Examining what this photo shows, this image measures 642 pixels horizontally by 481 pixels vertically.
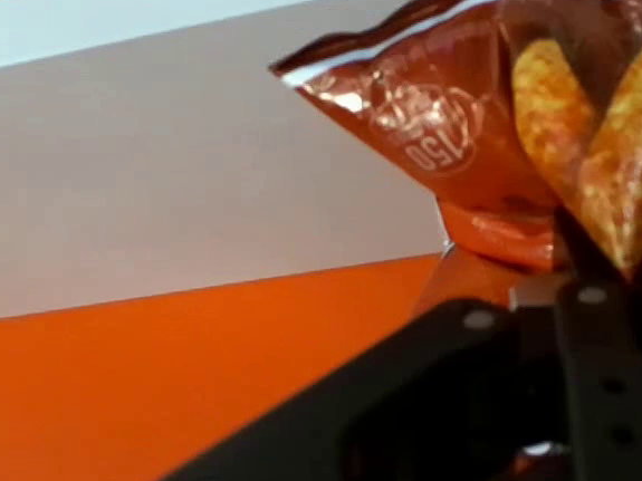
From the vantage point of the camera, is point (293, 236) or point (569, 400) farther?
point (293, 236)

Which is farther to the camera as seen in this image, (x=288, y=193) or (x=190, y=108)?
(x=288, y=193)

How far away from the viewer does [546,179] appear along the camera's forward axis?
0.140 m

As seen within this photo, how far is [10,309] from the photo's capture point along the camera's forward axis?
455 millimetres

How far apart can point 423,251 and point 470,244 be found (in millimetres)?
218

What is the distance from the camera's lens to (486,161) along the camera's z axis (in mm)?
147

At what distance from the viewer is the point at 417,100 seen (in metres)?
0.148

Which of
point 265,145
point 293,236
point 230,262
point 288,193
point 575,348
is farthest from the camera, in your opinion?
point 230,262

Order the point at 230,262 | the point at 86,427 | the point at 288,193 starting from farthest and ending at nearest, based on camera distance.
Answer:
1. the point at 86,427
2. the point at 230,262
3. the point at 288,193

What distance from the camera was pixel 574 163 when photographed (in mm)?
135

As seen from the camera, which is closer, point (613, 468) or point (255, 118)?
point (613, 468)

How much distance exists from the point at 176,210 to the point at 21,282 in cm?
11.9

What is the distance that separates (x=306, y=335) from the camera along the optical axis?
401 millimetres

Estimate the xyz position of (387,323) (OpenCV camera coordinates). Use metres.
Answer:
(0.032, 0.039, 0.388)

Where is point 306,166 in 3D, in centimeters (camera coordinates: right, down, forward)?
(-0.5, -2.7, 29.5)

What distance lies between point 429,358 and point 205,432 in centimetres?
31.1

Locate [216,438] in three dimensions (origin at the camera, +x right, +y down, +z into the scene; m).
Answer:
(-0.047, 0.092, 0.402)

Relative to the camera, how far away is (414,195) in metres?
0.320

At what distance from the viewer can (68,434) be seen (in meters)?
0.434

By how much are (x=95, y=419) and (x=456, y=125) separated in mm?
332

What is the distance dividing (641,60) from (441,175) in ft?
0.138

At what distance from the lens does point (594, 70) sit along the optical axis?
0.138 m

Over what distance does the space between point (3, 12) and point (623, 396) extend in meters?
0.212
